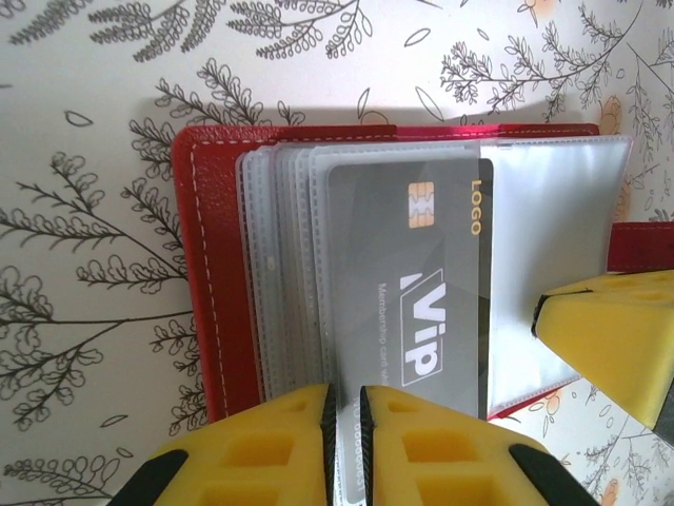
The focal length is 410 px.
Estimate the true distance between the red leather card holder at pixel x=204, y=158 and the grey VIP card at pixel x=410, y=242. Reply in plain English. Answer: About 5.0 cm, straight-line.
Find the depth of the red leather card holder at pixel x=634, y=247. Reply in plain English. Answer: Close to 16.3 cm.
